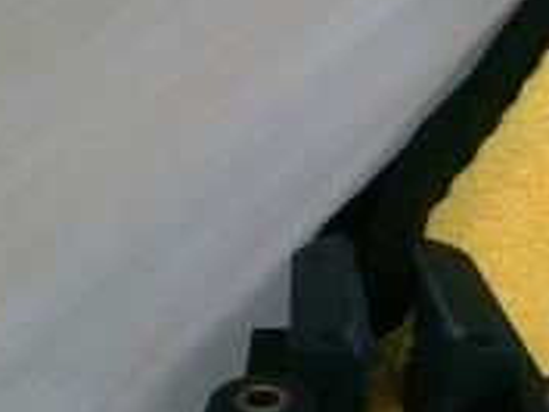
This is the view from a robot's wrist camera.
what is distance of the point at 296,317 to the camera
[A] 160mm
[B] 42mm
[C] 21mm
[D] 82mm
[D]
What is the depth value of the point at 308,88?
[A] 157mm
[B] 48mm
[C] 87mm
[A]
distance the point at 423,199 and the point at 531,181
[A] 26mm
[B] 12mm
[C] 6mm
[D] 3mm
[A]
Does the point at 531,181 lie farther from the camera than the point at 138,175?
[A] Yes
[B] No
[B]
